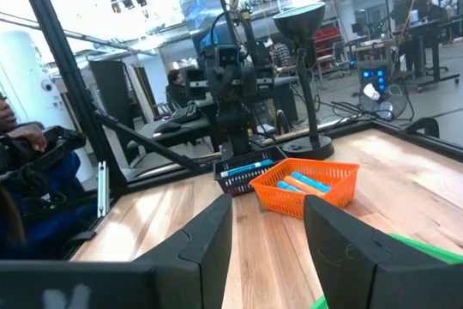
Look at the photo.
Q1. Along the gripper's forward direction, how far do the fingertips have left to the orange bin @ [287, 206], in centimeters? Roughly is fine.
A1. 29

Q2. How far left or right should I steer the arm to line up with the orange bin, in centimeters? Roughly is fine. Positive means left.
A2. -6

Q3. What up/down adjustment of the end effector, in its own frame, centers it on the orange bin, in centimeters? Roughly is fine. Use signs: + is up.
A3. -18

